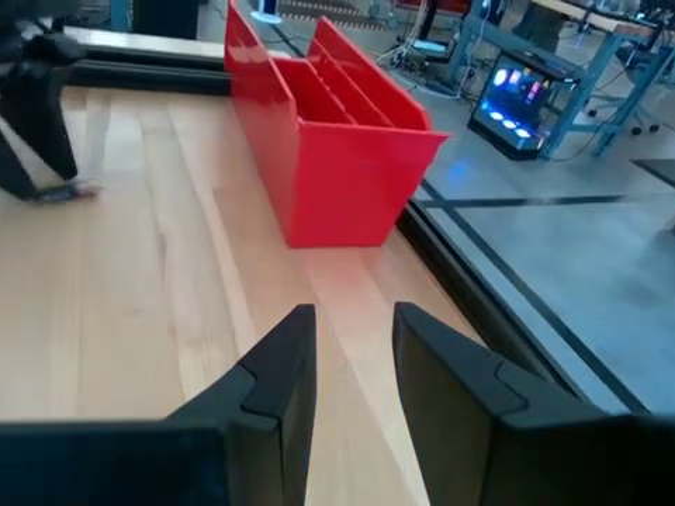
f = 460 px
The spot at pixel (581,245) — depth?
That's 2.13 meters.
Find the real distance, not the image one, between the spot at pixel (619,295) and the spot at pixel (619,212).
Estimated: 0.83 meters.
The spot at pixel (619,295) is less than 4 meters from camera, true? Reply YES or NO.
YES
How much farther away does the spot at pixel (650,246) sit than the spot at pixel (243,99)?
Depth difference is 1.85 meters.
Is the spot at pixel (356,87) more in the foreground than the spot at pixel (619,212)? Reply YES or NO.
YES
